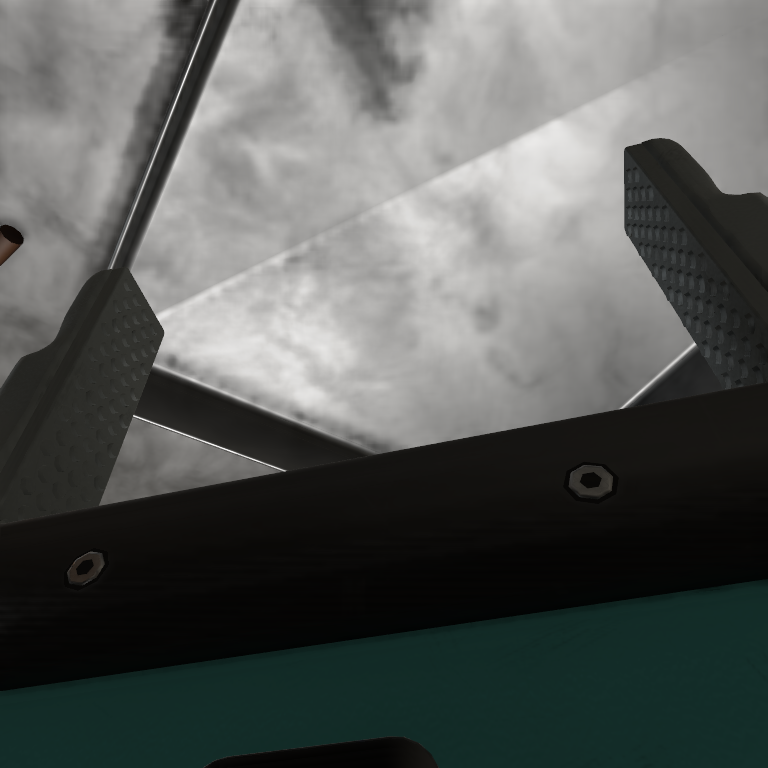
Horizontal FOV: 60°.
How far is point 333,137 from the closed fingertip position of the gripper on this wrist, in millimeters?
223

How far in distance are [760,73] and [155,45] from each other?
0.990 feet

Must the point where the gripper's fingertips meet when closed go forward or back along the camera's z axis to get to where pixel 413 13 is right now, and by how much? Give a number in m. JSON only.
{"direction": "forward", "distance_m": 0.161}

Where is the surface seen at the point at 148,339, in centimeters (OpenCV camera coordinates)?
(-5.5, -1.0, 15.4)

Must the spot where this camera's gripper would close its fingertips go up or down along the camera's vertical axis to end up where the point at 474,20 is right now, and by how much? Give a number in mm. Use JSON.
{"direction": "up", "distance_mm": 142}

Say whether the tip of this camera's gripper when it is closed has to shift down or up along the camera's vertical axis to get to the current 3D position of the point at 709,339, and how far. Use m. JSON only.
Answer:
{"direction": "down", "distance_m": 0.024}

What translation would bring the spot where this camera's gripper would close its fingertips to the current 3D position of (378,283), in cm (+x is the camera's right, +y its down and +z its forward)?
(-0.1, -3.1, 25.8)

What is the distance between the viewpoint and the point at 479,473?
6.4 cm

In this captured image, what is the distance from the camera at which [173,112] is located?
0.29 m

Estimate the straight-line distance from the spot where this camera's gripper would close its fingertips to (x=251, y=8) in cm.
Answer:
22.2

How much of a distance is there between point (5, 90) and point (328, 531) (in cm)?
36.5

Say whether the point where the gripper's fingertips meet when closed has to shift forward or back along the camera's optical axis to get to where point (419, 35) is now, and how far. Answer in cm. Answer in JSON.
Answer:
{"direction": "forward", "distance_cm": 16.7}

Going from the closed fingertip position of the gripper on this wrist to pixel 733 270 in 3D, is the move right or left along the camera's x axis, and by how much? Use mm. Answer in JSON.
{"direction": "right", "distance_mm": 54}

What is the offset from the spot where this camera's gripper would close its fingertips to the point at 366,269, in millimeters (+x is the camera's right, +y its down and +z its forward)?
(-8, -39, 251)

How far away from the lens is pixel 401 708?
0.158ft

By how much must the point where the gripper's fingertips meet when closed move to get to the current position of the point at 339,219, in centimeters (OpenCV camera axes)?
(-2.3, -6.4, 22.9)

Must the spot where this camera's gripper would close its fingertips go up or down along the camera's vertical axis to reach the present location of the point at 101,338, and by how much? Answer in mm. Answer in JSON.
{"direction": "down", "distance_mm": 22}

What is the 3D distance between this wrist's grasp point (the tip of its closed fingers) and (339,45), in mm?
216

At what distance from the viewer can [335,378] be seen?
0.46 metres

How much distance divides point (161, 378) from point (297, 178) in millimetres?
171
